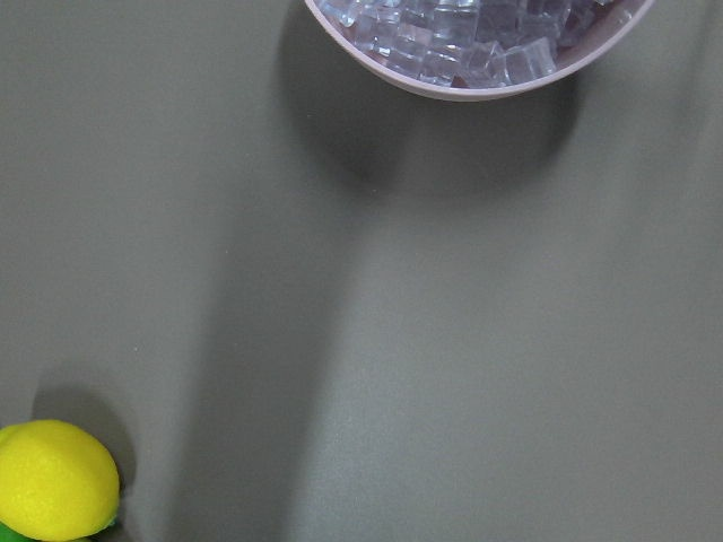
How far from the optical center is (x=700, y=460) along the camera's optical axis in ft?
1.157

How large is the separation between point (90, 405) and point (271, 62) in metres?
0.274

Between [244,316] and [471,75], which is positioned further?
[244,316]

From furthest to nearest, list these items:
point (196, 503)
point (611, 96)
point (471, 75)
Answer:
point (196, 503) > point (611, 96) > point (471, 75)

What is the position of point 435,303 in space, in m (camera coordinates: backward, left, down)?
(-0.357, -0.050, 0.023)

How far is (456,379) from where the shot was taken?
35.9 cm

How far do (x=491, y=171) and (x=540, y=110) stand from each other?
2.00 inches

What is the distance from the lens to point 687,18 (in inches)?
13.30

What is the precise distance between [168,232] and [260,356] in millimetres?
108

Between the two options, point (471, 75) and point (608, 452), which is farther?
point (608, 452)

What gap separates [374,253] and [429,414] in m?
0.118

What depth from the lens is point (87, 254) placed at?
0.369 m

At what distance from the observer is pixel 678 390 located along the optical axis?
35.1 centimetres

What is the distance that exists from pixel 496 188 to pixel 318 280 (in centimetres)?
13.6

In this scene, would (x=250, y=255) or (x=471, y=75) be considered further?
(x=250, y=255)

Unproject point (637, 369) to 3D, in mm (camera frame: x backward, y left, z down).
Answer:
(-352, -185, 68)

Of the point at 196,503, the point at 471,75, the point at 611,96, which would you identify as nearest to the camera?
the point at 471,75

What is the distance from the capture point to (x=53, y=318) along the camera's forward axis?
37.3cm

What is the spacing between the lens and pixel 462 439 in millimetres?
361

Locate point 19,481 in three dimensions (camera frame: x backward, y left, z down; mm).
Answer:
(-316, 209, 129)

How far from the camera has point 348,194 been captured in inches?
14.00

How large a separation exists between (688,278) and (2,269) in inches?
18.70

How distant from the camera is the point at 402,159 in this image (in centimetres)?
35.2
